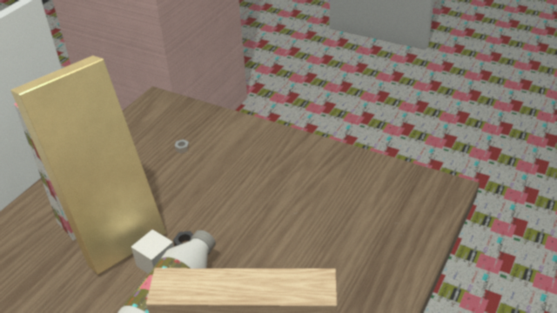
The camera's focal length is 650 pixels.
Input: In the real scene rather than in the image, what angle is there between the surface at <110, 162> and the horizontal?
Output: Roughly 75°
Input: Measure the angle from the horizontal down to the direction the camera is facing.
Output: Roughly 40°
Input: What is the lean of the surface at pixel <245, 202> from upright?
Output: Roughly 90°
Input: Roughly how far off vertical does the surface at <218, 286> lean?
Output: Roughly 90°
